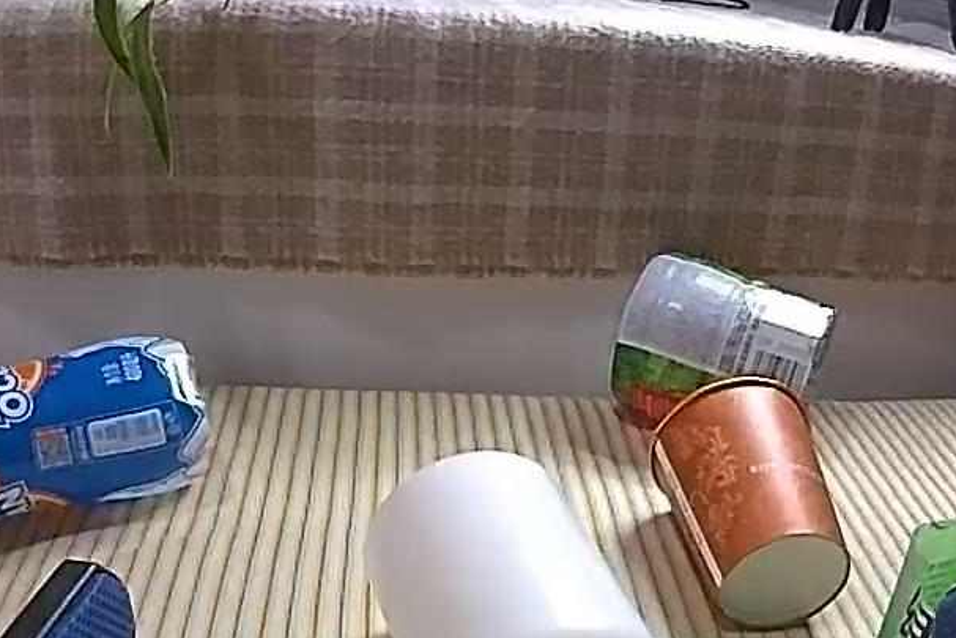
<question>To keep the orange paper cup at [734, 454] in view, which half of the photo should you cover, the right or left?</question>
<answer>Left.</answer>
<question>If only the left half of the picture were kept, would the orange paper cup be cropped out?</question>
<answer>Yes.</answer>
